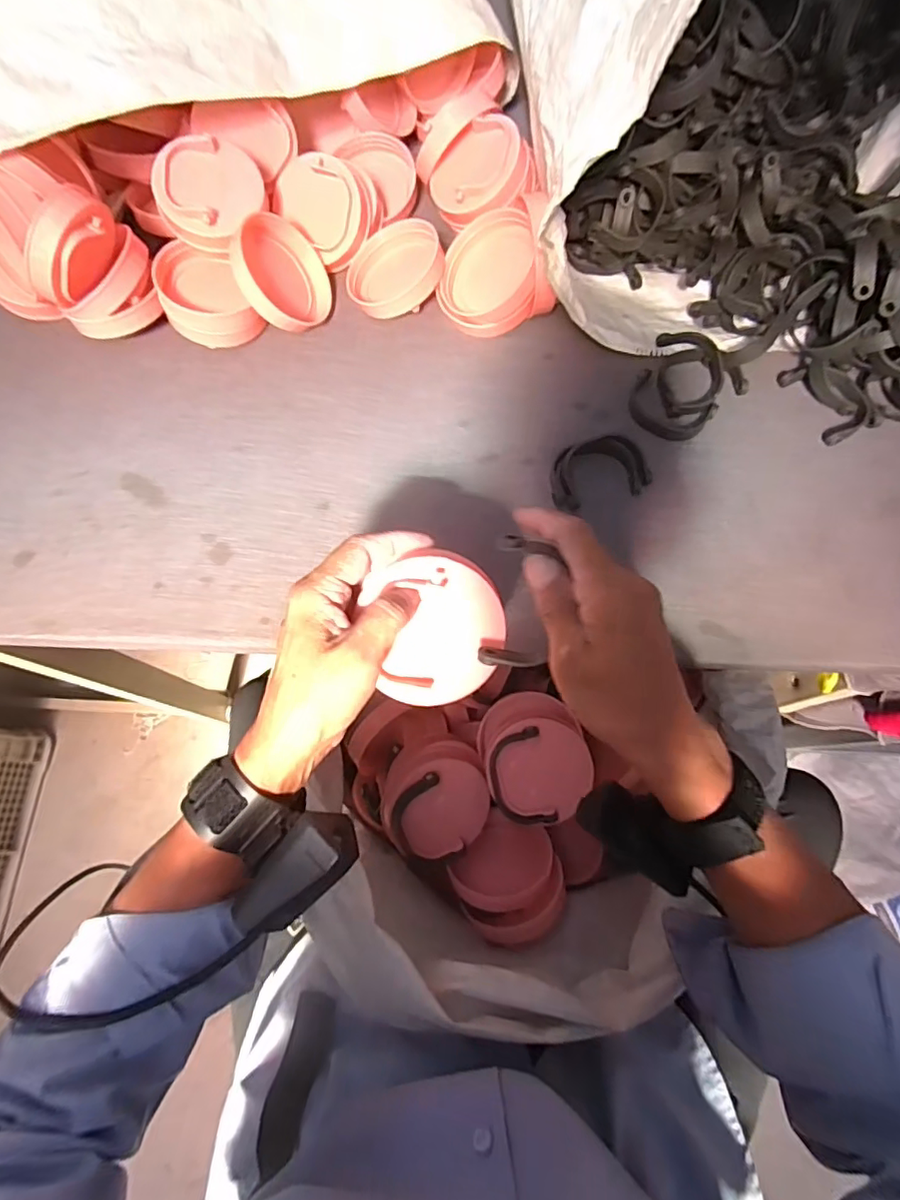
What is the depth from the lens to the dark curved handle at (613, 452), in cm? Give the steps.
Opposite edges: (550, 489), (646, 460)
True size across the line of sight: about 8.4 cm
Size in pixels = sqrt((646 - 550)^2 + (489 - 460)^2) = 100 px
Focal length: about 550 px
Depth = focal length * true size / size in pixels = 550 * 8.4 / 100 = 46.2 cm
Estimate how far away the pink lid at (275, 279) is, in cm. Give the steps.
Opposite edges: (246, 218), (314, 328)
True size across the line of sight: about 12.2 cm
Size in pixels = sqrt((314 - 246)^2 + (328 - 218)^2) = 129 px
Depth = focal length * true size / size in pixels = 550 * 12.2 / 129 = 52.0 cm
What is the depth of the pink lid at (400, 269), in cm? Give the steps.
Opposite edges: (395, 222), (395, 318)
True size across the line of sight: about 9.3 cm
Size in pixels = 318 - 222 = 96 px
Depth = focal length * true size / size in pixels = 550 * 9.3 / 96 = 53.3 cm
